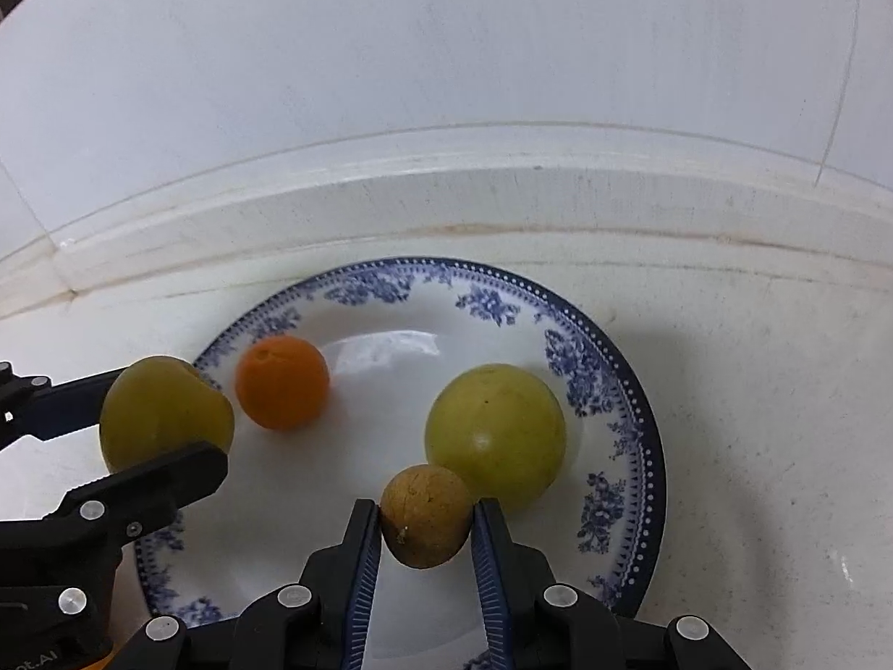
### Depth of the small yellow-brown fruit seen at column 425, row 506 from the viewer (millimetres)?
107 mm

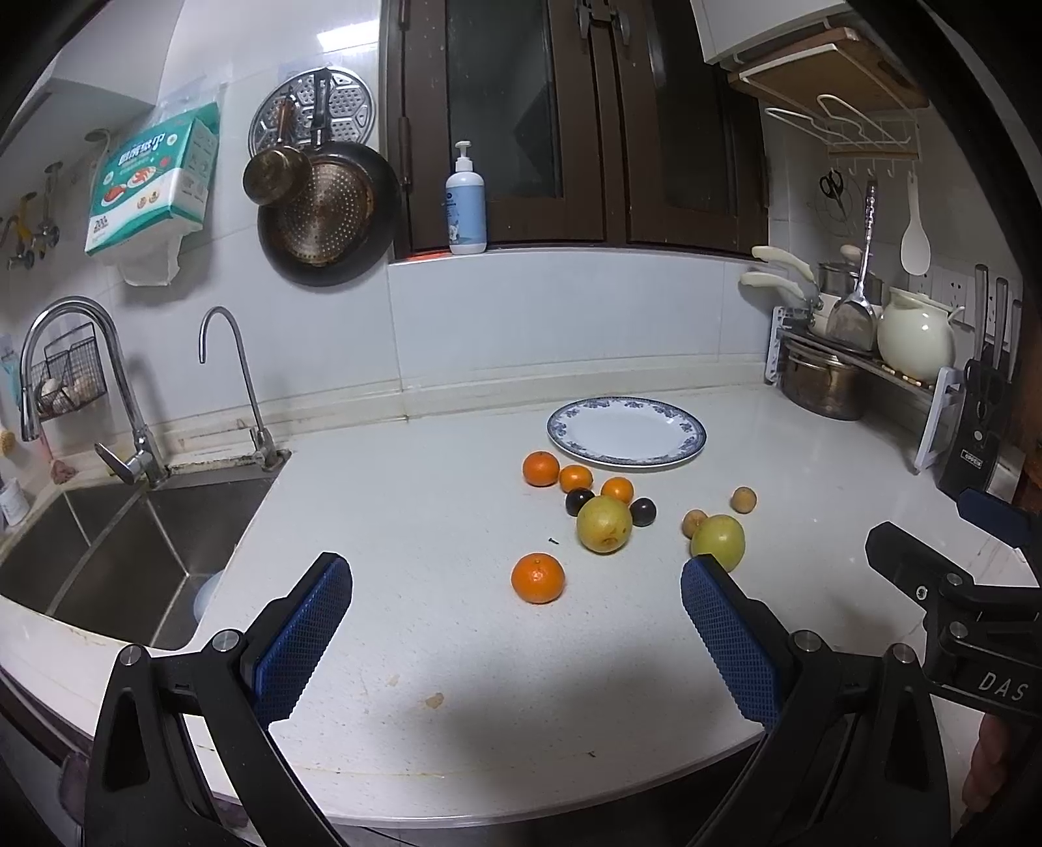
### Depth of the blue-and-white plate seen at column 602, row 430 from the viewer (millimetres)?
544 mm

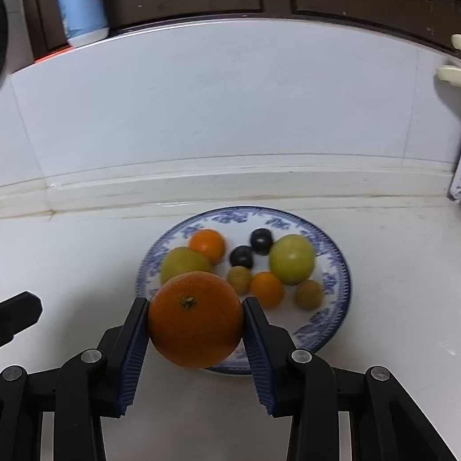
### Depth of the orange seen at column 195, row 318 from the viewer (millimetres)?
93 mm

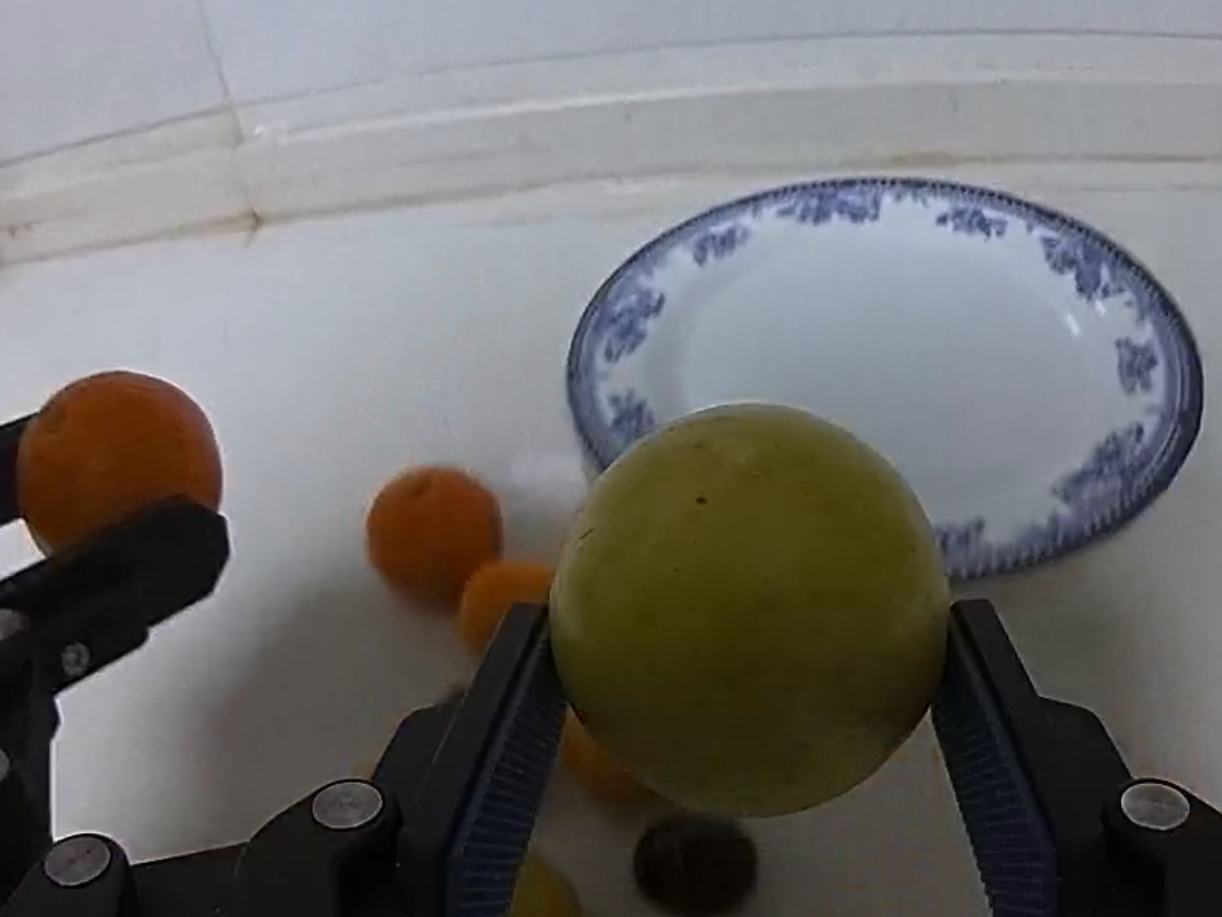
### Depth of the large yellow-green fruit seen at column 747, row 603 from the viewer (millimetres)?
92 mm

